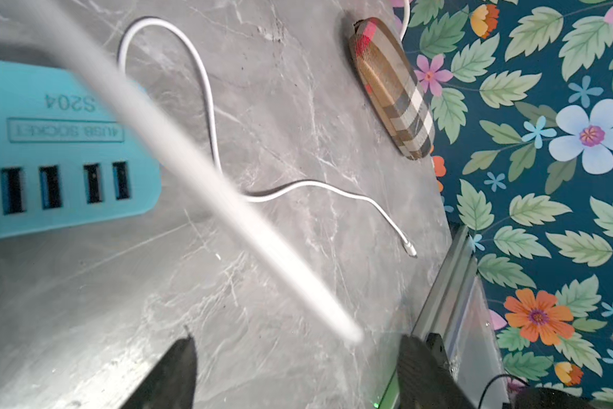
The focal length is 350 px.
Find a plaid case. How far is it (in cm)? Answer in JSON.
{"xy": [381, 67], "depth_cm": 32.6}
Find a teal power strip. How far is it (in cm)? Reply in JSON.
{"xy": [46, 168], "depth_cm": 11.0}
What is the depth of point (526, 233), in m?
0.517
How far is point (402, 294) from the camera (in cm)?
35.3
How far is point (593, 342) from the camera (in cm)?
51.0
